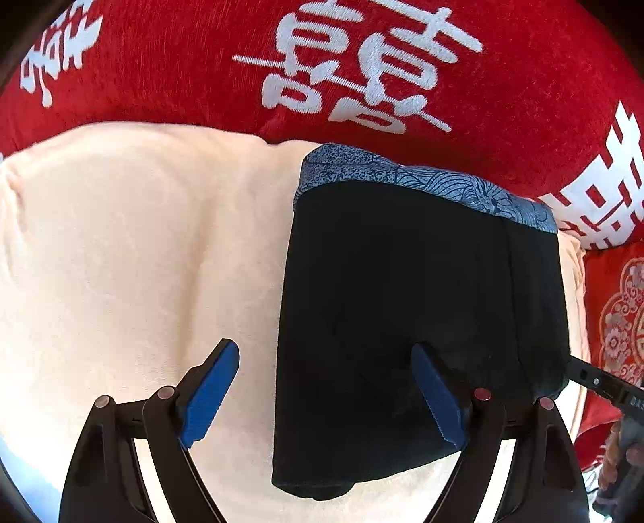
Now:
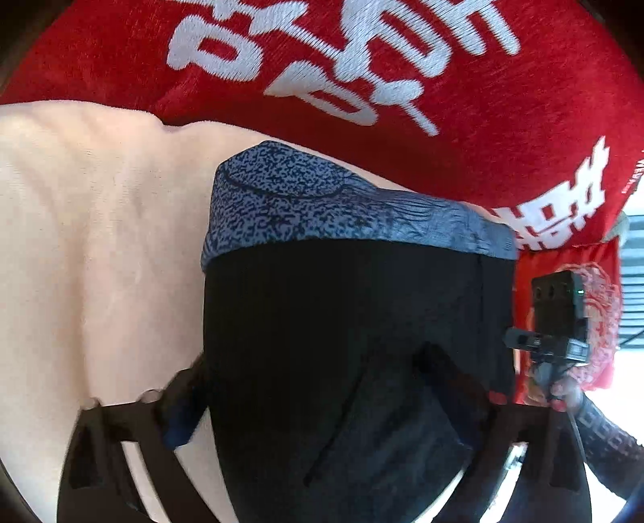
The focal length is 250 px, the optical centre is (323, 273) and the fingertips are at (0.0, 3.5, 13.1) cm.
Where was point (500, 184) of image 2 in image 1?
[529, 167]
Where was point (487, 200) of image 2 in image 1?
[528, 188]
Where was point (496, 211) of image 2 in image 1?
[542, 199]
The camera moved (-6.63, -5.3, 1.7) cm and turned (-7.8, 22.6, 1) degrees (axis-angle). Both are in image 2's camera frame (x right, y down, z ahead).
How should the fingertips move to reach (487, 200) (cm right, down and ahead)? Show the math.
Match in image 1: (528, 188)
Lens distortion: too large to triangulate
Depth ~ 20.6 cm
Right of the camera ~ 16.8 cm
Down from the camera ~ -7.4 cm
Offset = (right, down, depth) - fingertips = (16.8, -7.4, 20.6) - (0.0, 3.5, 13.1) = (16.8, -10.9, 7.5) cm
Between the fingers? no
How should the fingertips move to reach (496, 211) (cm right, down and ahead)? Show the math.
Match in image 1: (542, 199)
Lens distortion: too large to triangulate
Depth ~ 22.9 cm
Right of the camera ~ 19.9 cm
Down from the camera ~ -7.1 cm
Offset = (right, down, depth) - fingertips = (19.9, -7.1, 22.9) - (0.0, 3.5, 13.1) = (19.9, -10.6, 9.8) cm
Between the fingers? no
